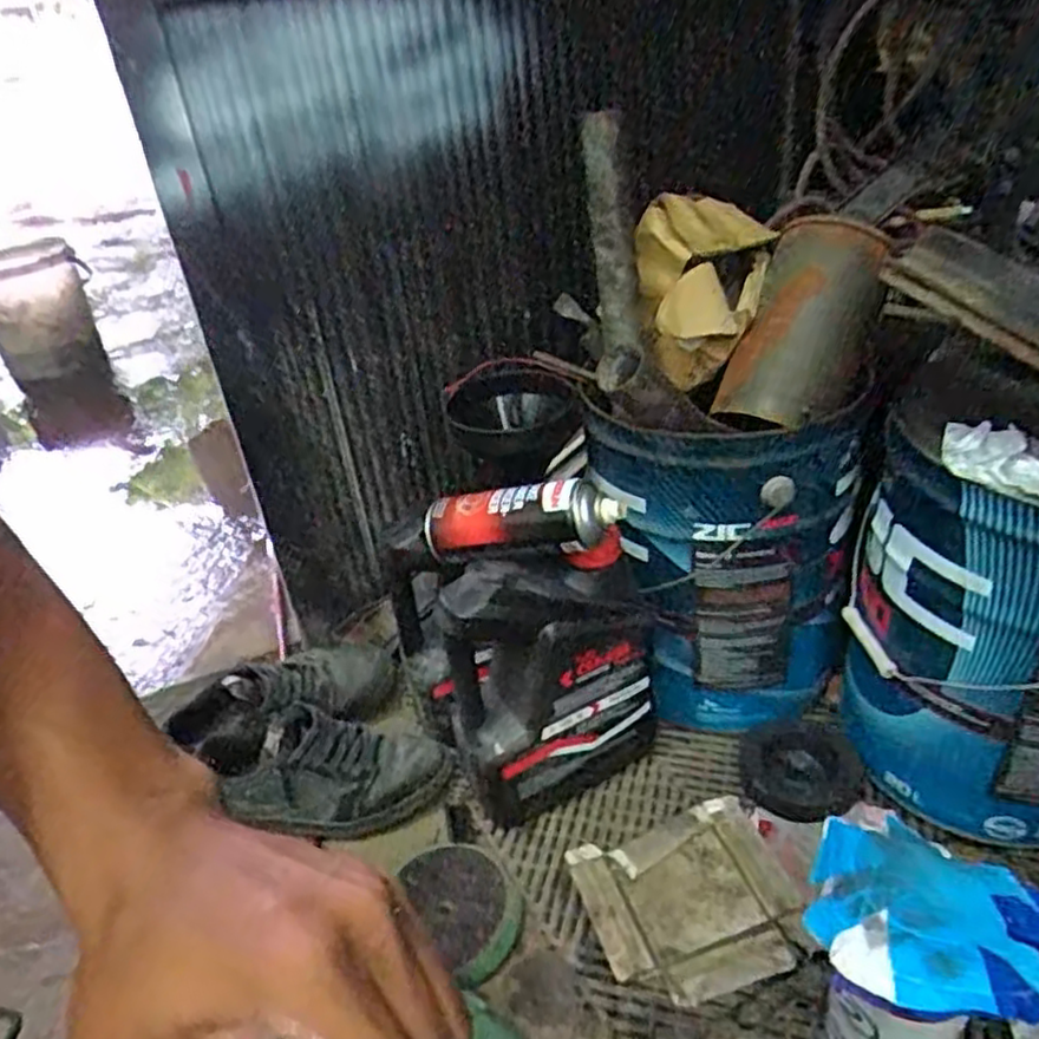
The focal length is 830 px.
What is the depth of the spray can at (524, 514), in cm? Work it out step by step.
Edge pixels: (422, 526), (627, 510)
Actual size ≈ 19.2 cm
Size in the image = √((627 − 422)² + (526 − 510)²) = 206 px
Depth = focal length × actual size ÷ size in the image = 830 × 19.2 ÷ 206 = 77.4 cm
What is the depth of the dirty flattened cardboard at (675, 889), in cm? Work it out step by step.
Edge pixels: (598, 941), (788, 871)
Actual size ≈ 18.6 cm
Size in the image = √((788 − 598)² + (941 − 871)²) = 202 px
Depth = focal length × actual size ÷ size in the image = 830 × 18.6 ÷ 202 = 76.4 cm
